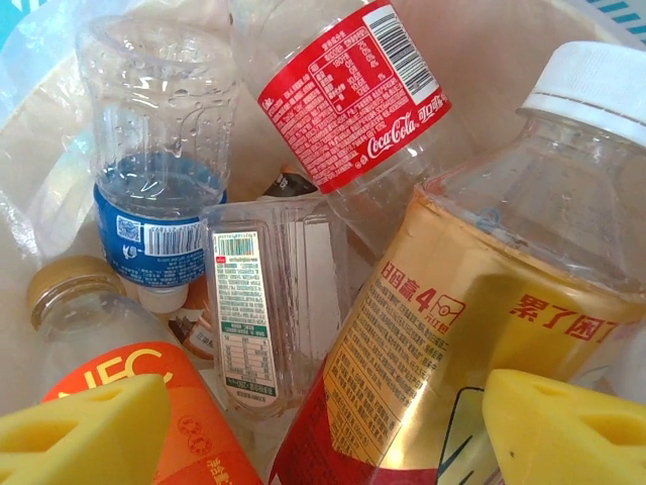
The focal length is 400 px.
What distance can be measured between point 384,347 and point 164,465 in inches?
2.97

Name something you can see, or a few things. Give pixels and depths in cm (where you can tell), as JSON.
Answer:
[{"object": "gold-labelled white-capped bottle", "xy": [444, 323], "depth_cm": 9.2}, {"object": "red Coca-Cola bottle", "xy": [353, 91]}, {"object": "thin liner", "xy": [40, 61]}]

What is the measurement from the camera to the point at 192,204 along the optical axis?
0.602ft

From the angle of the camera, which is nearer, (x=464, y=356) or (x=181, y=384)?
(x=464, y=356)

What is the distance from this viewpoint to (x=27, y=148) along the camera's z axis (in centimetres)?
18.0

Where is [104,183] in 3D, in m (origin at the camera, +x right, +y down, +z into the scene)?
(-0.098, -0.028, 0.180)

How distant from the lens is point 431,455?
0.099 meters

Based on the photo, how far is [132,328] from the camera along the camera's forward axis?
0.511 ft

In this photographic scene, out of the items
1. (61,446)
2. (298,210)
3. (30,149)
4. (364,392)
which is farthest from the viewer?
(30,149)

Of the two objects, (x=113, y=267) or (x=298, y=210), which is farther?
(x=113, y=267)

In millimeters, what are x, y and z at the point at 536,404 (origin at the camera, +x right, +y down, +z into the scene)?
(40, 30, 73)

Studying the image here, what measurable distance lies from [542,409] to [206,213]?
0.465ft

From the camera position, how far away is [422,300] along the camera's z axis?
0.096 meters

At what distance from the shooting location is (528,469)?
0.248ft

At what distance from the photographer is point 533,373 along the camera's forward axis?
8.9 centimetres

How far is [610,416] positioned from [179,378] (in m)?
0.124

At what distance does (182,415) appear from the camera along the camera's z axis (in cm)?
12.9

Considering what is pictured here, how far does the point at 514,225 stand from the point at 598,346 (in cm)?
3.2
